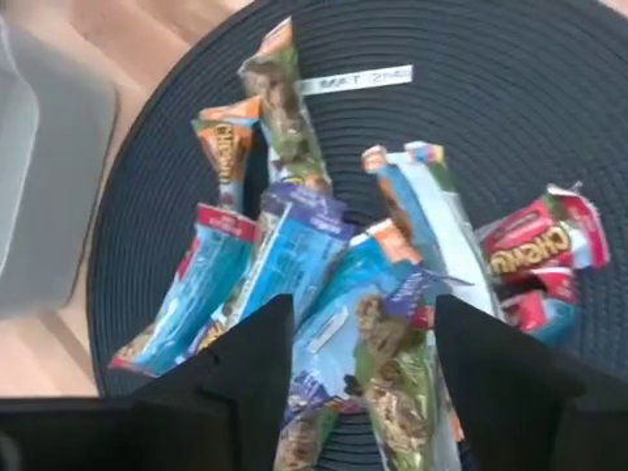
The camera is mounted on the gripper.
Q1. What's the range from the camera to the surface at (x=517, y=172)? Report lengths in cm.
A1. It's roughly 20.1 cm from the lens.

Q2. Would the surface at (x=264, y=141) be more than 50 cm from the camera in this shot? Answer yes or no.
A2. no

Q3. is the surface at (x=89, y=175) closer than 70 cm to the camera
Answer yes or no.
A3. yes

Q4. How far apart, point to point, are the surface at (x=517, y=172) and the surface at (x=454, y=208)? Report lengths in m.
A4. That's roughly 0.045 m.

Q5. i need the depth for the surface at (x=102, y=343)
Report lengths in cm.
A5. Close to 30.4 cm.

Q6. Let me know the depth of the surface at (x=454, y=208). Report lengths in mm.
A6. Close to 184 mm.

